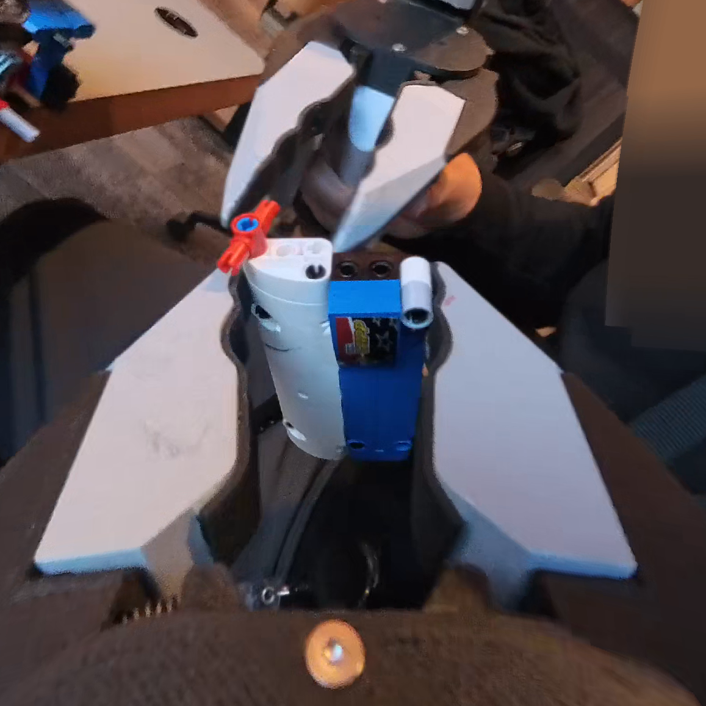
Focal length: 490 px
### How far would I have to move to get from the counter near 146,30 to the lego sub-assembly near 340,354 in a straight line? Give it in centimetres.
Best guess: 34.3 centimetres.

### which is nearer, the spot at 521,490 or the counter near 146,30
The spot at 521,490 is closer.

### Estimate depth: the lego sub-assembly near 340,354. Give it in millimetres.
126 millimetres.

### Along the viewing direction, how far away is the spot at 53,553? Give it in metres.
It's roughly 0.064 metres from the lens.

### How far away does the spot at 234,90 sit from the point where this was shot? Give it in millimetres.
Roughly 388 millimetres from the viewpoint.

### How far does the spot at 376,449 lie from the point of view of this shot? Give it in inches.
Its depth is about 6.7 inches.

